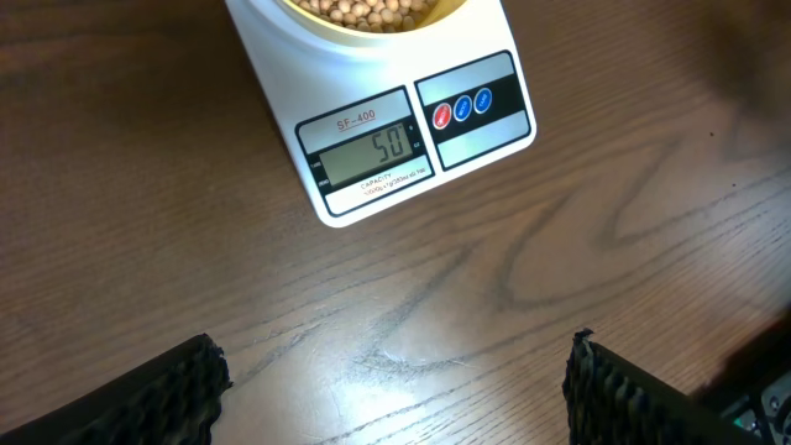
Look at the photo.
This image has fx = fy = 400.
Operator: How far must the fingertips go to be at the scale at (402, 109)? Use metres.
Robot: Estimated at 0.167 m.
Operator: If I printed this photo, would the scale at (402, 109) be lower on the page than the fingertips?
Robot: No.
